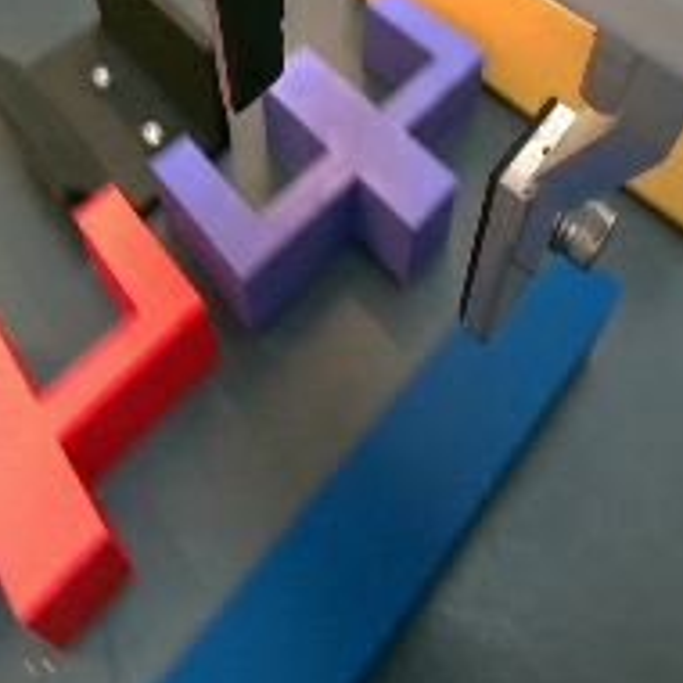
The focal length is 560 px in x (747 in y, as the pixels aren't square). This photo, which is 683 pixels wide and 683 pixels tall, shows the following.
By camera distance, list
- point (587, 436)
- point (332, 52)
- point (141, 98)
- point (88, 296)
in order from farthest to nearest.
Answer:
1. point (332, 52)
2. point (141, 98)
3. point (88, 296)
4. point (587, 436)

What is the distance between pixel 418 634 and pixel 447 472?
4.7 cm

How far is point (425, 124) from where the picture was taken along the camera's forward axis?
267 millimetres

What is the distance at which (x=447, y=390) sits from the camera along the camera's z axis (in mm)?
192

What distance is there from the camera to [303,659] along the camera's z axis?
0.16m

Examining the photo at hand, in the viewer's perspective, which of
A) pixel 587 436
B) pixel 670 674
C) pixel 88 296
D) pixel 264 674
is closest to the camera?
pixel 264 674

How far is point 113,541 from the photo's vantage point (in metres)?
0.18

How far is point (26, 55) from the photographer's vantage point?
0.33 metres

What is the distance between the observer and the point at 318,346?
24.1 cm

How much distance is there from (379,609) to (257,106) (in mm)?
218

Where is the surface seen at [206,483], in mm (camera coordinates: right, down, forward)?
(-52, 41, 216)

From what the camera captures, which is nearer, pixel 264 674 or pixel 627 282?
pixel 264 674

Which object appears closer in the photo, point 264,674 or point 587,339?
point 264,674

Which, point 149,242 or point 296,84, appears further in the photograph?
point 296,84

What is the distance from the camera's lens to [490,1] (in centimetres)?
28.1

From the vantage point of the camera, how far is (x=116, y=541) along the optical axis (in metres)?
0.20

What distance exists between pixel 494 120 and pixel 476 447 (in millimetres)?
170

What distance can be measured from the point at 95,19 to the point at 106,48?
0.125ft

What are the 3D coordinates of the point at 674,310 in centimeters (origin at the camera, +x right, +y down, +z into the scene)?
(14.7, -1.0, 25.0)

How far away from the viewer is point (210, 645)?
0.16 meters

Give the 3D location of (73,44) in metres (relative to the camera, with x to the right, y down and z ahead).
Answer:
(-0.158, -0.131, 0.318)

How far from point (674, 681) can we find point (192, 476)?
0.571 ft

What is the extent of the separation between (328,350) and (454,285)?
6.2cm
